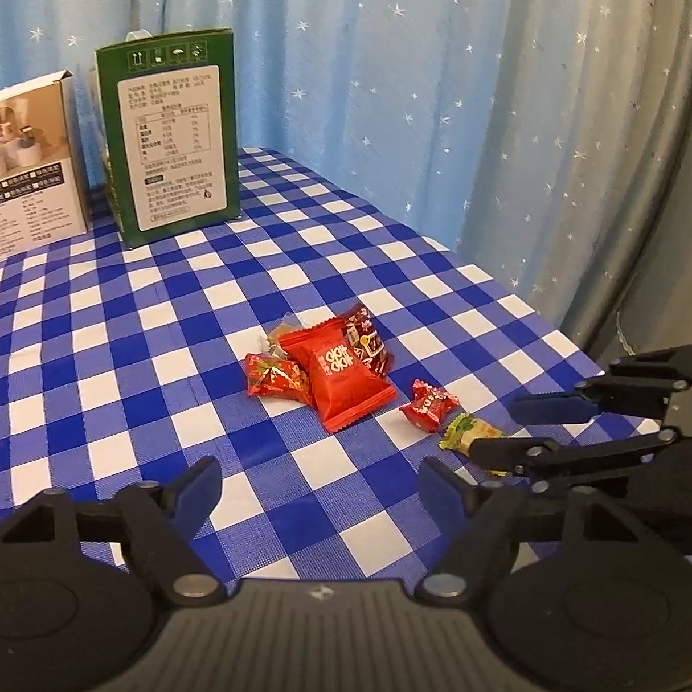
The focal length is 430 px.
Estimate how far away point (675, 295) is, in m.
0.772
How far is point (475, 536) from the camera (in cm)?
7.3
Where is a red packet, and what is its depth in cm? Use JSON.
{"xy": [349, 392], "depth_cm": 25.1}
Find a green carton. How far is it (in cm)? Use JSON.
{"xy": [166, 91], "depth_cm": 30.5}
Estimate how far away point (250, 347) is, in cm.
29.5
